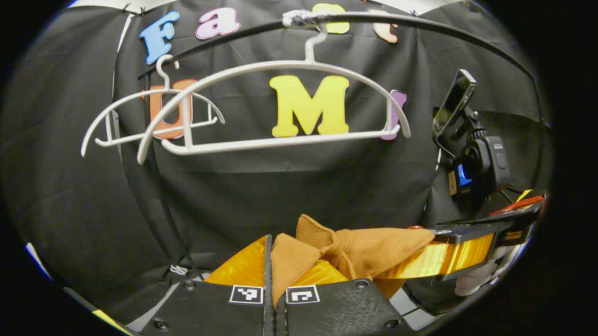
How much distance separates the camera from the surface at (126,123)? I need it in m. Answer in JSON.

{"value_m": 0.556}

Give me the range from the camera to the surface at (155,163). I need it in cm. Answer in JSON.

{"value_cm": 36.7}

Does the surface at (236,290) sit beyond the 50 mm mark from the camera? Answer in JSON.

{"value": true}

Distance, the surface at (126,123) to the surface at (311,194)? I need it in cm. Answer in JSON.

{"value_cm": 96.5}

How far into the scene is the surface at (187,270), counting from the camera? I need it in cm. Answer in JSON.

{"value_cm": 84.3}

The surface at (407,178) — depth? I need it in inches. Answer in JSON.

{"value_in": 33.3}

